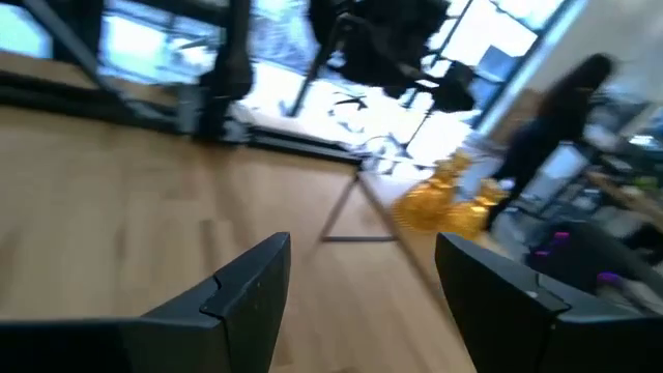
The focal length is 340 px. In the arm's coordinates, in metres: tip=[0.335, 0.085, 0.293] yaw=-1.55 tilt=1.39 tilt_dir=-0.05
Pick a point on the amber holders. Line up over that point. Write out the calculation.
Amber holders: pixel (440, 202)
Spot straight below the gripper: below the image
Error right in the image: about 0.187 m
Error up in the image: about 0.296 m
Image right, in the arm's axes = (cos(yaw), sin(yaw)) = (cos(-1.55), sin(-1.55)) = (0.021, -1.000)
Image up, in the arm's axes = (-sin(yaw), cos(yaw)) = (1.000, 0.021)
Move = error right * image right + error up * image up = 0.187 * (0.021, -1.000) + 0.296 * (1.000, 0.021) = (0.300, -0.181) m
Goal = tip + move = (0.335, 0.085) + (0.300, -0.181) = (0.635, -0.096) m
Length of the move = sqrt(0.300^2 + (-0.181)^2) = 0.350 m
Lined up before the move (within 0.02 m)? 0.350 >= 0.02, so no
